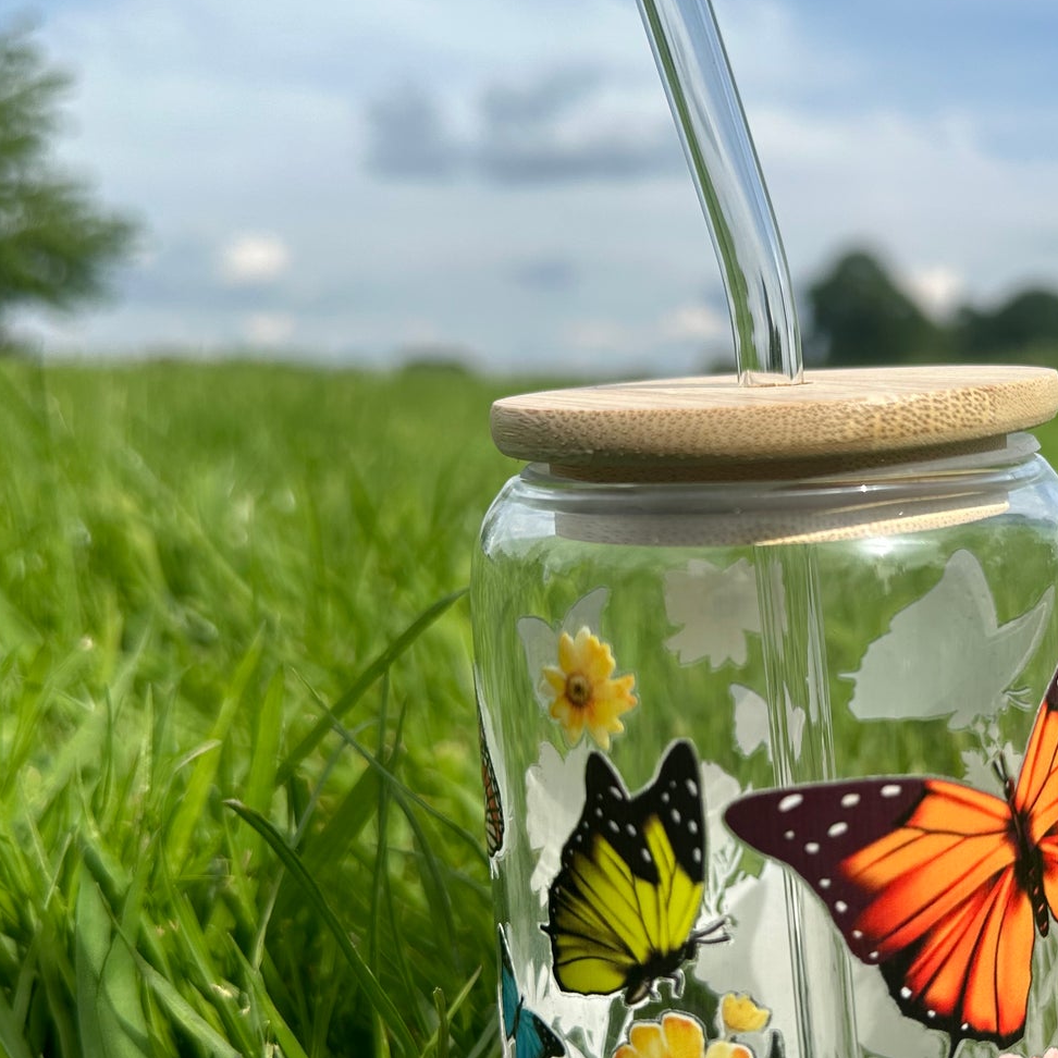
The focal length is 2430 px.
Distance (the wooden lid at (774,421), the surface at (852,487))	16 mm
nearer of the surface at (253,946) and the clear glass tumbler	the clear glass tumbler
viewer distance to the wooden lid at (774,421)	272 mm
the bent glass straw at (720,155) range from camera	317 mm
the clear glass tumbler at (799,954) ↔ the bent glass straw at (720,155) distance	104 mm
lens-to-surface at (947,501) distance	294 mm
